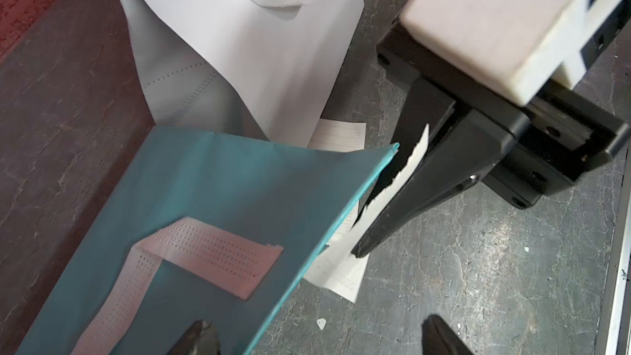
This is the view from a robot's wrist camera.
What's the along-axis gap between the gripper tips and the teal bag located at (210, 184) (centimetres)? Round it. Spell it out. ten centimetres
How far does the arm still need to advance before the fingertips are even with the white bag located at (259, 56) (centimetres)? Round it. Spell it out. eighteen centimetres
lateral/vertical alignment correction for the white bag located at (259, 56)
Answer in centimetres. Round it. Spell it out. left by four centimetres and up by four centimetres
